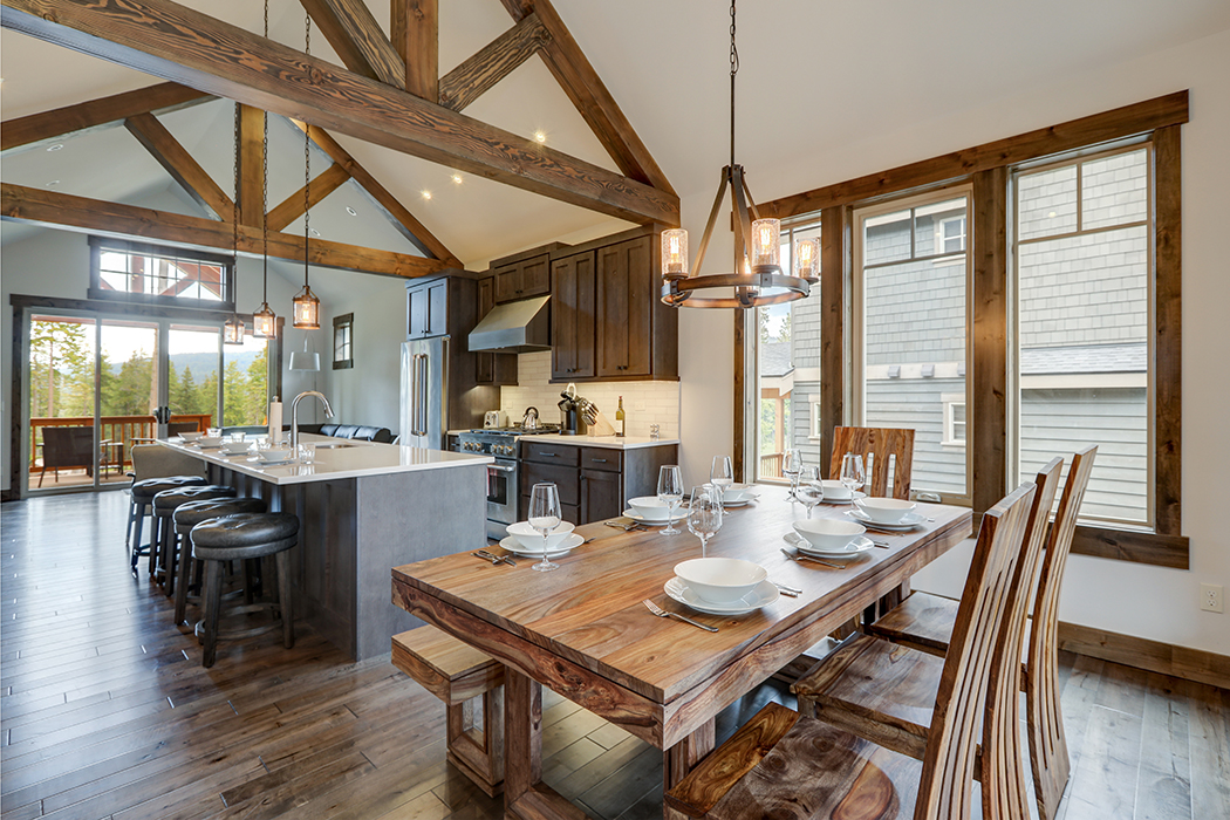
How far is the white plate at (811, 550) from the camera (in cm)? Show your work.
Edge pixels: (782, 540), (874, 545)
Physical size ≈ 27.2 cm
Apparent size = sqrt((874 - 782)^2 + (545 - 540)^2) = 92 px
Focal length ≈ 570 px
Distance = focal length * physical size / apparent size = 570 * 27.2 / 92 = 168.5 cm
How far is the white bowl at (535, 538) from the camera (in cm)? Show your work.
Edge pixels: (506, 530), (574, 529)
Physical size ≈ 20.4 cm
Apparent size = sqrt((574 - 506)^2 + (530 - 529)^2) = 68 px
Distance = focal length * physical size / apparent size = 570 * 20.4 / 68 = 171.0 cm
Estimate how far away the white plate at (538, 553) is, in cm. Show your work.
Edge pixels: (499, 545), (584, 542)
Physical size ≈ 25.6 cm
Apparent size = sqrt((584 - 499)^2 + (545 - 542)^2) = 85 px
Distance = focal length * physical size / apparent size = 570 * 25.6 / 85 = 171.7 cm
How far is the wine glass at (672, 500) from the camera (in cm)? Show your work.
Edge pixels: (670, 464), (670, 535)
Physical size ≈ 23.0 cm
Apparent size = 535 - 464 = 71 px
Distance = focal length * physical size / apparent size = 570 * 23.0 / 71 = 184.6 cm
